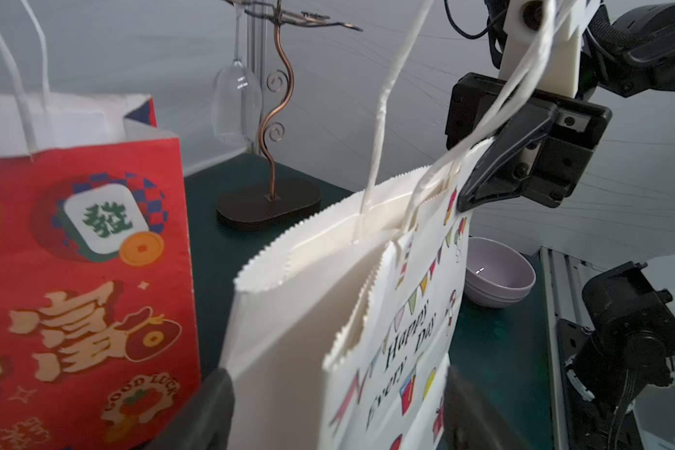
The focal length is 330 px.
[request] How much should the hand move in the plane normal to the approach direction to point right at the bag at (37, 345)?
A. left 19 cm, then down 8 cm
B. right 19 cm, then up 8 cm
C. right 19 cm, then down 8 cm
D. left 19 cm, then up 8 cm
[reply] A
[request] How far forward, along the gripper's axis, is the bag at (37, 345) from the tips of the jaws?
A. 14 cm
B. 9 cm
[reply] B
